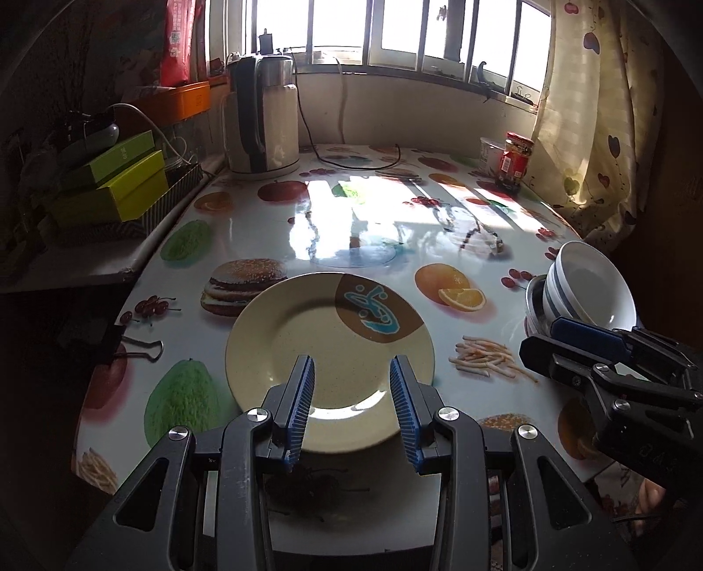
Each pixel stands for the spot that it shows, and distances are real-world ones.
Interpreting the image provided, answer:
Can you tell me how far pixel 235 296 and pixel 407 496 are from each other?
0.766 feet

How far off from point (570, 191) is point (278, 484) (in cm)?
83.1

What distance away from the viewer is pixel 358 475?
153 millimetres

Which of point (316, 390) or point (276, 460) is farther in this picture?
point (316, 390)

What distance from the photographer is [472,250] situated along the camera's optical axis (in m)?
0.328

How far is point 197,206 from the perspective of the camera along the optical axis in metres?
0.378

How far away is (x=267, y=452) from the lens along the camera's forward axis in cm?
6.8

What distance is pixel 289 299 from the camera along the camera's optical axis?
0.220 meters

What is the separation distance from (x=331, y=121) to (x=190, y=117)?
1.148 feet

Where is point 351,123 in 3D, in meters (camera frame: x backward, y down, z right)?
(-0.600, -0.445, 0.004)

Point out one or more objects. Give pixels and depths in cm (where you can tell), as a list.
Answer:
- kettle [264, 119]
- red-lidded jar [516, 160]: 44.0 cm
- cream plate [330, 352]: 19.7 cm

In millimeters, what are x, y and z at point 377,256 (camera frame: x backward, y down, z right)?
(-307, -45, 31)

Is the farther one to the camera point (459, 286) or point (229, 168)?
point (229, 168)

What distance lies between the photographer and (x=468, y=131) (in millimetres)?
608

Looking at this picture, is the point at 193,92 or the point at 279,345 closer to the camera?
the point at 279,345

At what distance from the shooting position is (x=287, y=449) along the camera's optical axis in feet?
0.233

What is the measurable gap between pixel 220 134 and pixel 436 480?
817mm

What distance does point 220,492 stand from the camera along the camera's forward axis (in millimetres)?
46
